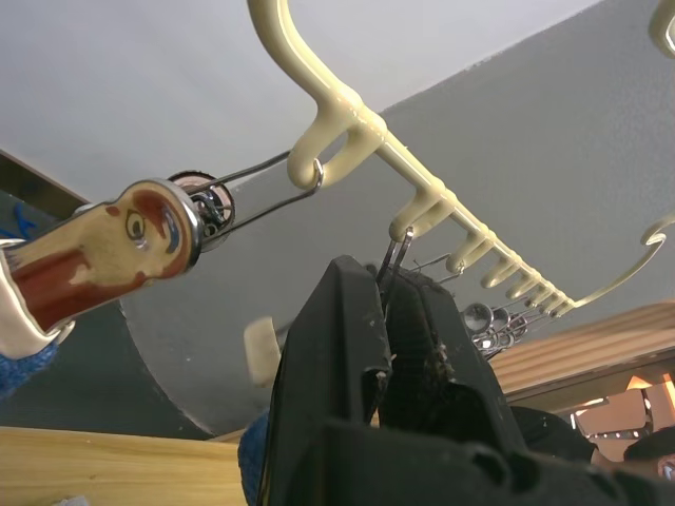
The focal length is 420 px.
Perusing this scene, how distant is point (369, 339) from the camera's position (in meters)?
0.066

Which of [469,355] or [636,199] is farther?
[636,199]

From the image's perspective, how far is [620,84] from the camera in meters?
0.721

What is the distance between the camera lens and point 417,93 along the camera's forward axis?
37.92 inches

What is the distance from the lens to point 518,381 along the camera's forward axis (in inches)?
19.21

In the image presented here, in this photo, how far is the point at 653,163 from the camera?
679 millimetres

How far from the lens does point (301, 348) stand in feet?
0.223

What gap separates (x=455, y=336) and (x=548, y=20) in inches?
40.32

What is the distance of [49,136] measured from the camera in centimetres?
83.3

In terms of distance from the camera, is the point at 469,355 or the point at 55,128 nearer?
the point at 469,355

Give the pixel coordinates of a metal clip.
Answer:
(389,254)

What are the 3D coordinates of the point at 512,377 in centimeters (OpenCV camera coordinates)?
(20.5, 14.8, 49.3)

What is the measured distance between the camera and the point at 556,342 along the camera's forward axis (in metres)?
0.498

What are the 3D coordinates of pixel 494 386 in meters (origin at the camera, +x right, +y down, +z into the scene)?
(0.024, 0.021, 0.065)

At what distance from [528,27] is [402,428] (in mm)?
1032

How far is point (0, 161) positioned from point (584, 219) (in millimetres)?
1149

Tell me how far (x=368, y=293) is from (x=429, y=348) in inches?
0.57

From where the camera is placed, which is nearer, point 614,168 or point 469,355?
point 469,355
